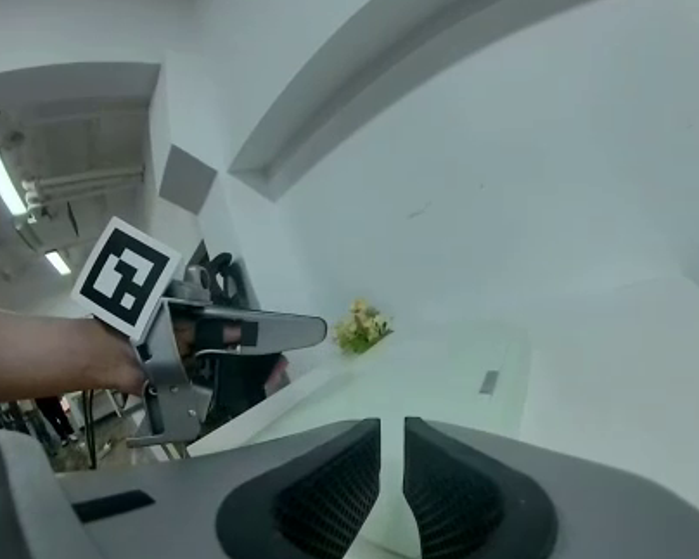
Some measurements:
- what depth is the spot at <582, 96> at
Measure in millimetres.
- 316 mm.
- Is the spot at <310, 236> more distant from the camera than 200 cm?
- No
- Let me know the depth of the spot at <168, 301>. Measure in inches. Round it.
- Close to 6 in.
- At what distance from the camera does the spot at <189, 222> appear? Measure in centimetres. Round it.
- The spot at <189, 222> sits about 152 cm away.
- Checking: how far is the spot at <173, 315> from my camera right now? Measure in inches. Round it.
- Approximately 7 in.
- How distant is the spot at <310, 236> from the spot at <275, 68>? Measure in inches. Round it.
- Looks like 21 in.
